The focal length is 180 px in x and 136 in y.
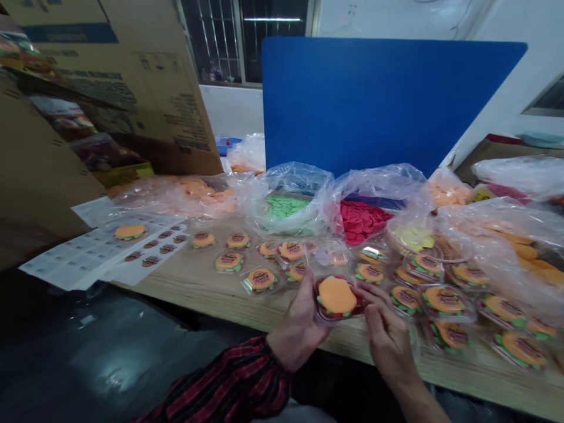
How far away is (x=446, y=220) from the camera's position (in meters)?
0.520

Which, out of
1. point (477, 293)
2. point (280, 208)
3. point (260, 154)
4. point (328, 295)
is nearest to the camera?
point (328, 295)

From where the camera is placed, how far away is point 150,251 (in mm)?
517

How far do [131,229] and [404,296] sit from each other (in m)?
0.693

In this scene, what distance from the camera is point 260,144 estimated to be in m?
0.785

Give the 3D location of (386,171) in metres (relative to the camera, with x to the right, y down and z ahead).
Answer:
(0.250, -0.128, 0.420)

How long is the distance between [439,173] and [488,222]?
34.2 cm

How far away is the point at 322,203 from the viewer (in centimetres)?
52.3

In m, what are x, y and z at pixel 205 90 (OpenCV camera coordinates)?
(-0.838, -1.774, 2.106)

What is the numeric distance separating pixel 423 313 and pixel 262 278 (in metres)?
0.343

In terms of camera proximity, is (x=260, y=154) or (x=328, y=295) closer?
(x=328, y=295)

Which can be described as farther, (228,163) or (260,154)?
(228,163)

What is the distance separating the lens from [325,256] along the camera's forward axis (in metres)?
0.354

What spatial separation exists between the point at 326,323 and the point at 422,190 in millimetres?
466

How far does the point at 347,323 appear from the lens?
359mm

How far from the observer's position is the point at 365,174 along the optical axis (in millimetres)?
446

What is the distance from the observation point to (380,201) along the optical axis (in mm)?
659

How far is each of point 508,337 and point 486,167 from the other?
0.769 metres

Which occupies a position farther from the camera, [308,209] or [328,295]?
[308,209]

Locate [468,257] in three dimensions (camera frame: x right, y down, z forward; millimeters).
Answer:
(476, 154, 428)

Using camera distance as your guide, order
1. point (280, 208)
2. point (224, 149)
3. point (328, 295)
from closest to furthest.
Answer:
point (328, 295), point (280, 208), point (224, 149)

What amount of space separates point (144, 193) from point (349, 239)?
2.144ft

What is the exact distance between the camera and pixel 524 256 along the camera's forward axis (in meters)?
0.487
